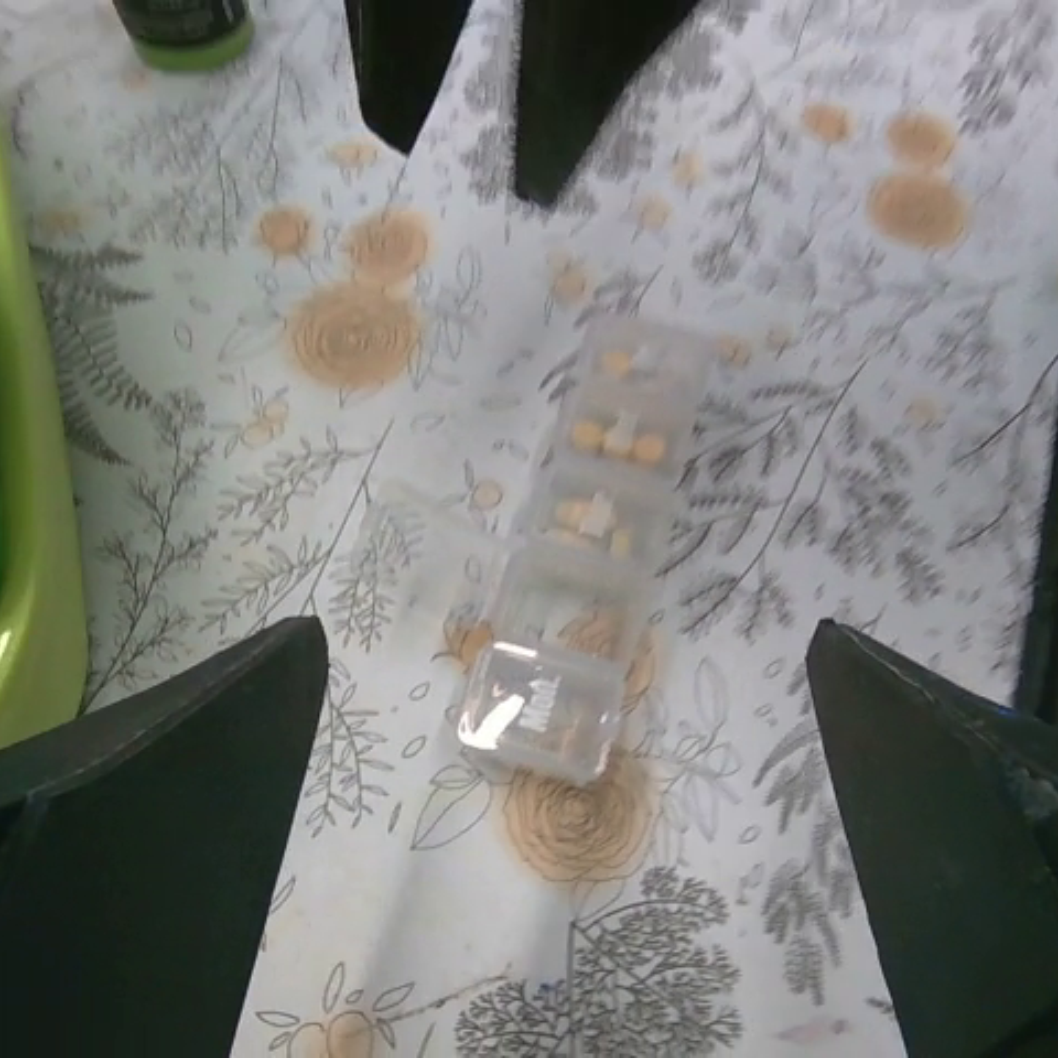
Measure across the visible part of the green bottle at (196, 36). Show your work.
Real size ≈ 4.5 cm
Opposite edges: (131, 36), (252, 36)
Apparent size = 252 - 131 = 121 px
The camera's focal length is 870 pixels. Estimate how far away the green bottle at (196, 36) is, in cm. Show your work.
Distance from the camera = focal length * real size / apparent size = 870 * 4.5 / 121 = 32.4 cm
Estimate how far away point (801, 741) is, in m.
0.241
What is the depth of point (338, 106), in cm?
34.2
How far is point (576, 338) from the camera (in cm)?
29.9
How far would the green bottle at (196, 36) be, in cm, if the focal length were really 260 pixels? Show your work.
Distance from the camera = focal length * real size / apparent size = 260 * 4.5 / 121 = 9.7 cm
